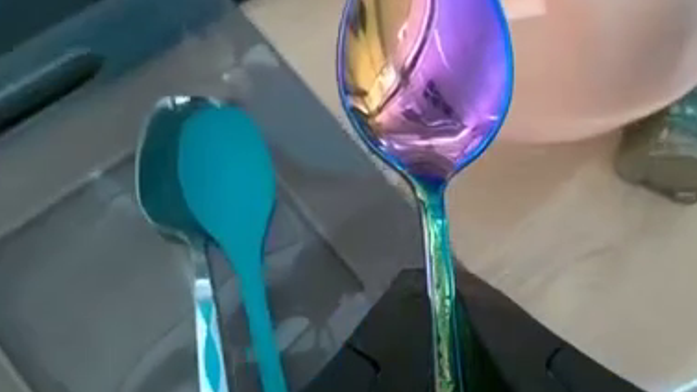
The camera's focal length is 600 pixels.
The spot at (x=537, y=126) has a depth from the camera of 232mm.
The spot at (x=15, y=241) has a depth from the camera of 240mm.
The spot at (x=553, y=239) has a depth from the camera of 267mm.
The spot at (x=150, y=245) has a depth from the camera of 244mm.
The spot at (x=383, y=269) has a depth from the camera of 254mm.
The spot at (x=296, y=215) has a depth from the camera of 257mm.
